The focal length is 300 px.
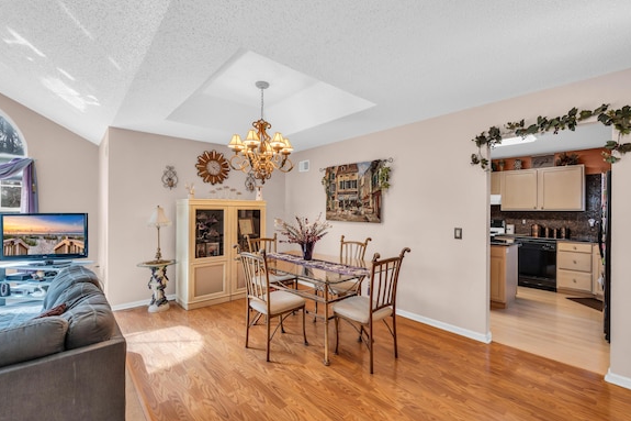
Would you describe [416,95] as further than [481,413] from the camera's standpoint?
Yes

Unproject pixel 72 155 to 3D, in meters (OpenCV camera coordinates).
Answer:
(-3.77, -0.85, 4.86)

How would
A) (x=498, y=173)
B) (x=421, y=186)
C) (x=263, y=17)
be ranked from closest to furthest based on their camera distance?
(x=263, y=17)
(x=421, y=186)
(x=498, y=173)

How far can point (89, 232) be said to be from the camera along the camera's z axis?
4970 millimetres

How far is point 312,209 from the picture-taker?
5179 millimetres

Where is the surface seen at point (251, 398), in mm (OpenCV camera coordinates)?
(-450, 1342, 2132)

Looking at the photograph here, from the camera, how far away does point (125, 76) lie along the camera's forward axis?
100 inches

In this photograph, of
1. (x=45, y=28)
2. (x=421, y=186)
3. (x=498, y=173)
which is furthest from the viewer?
(x=498, y=173)

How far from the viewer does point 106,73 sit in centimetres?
258

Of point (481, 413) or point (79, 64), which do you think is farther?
point (79, 64)

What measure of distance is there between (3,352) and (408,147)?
3.73 m

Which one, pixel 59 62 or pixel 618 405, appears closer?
pixel 618 405

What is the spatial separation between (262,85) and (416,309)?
3.18m

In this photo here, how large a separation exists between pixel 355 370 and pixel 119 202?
11.9ft

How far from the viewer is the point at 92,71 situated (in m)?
2.63

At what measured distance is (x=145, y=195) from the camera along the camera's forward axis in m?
4.28

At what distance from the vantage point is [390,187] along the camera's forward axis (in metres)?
3.93

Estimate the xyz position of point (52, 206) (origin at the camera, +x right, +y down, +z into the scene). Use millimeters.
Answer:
(-3974, -61, 4704)

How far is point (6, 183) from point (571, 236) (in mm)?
8989

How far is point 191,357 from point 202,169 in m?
2.90

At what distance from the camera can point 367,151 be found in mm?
4255

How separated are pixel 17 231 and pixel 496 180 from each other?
24.9 ft

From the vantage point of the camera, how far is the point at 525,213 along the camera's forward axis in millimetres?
5567
